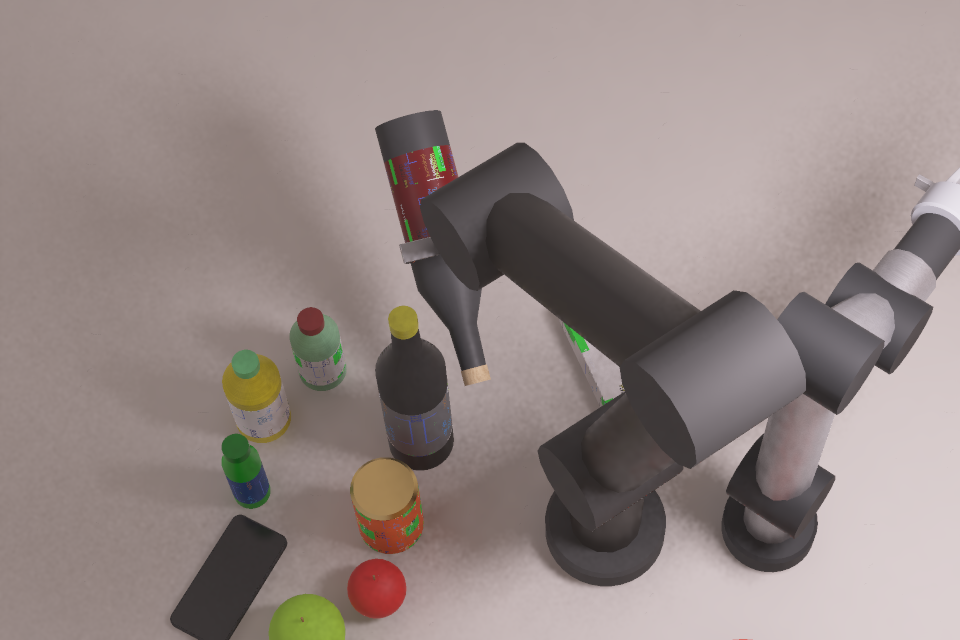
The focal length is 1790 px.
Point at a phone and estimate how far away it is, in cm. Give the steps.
Position in the image: (229, 580)
Edges: (203, 565), (254, 597)
Size in pixels = sqrt((254 - 203)^2 + (597 - 565)^2) = 60 px
True size ≈ 7.1 cm
Distance from the camera = focal length * true size / size in pixels = 1790 * 7.1 / 60 = 211.8 cm
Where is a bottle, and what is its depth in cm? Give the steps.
Position in the image: (256, 397)
Edges: (229, 404), (283, 387)
Size in pixels = sqrt((283 - 229)^2 + (404 - 387)^2) = 57 px
True size ≈ 6.3 cm
Distance from the camera = focal length * true size / size in pixels = 1790 * 6.3 / 57 = 197.8 cm
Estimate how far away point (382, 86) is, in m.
2.322
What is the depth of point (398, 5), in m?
2.383
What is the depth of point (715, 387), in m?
1.403
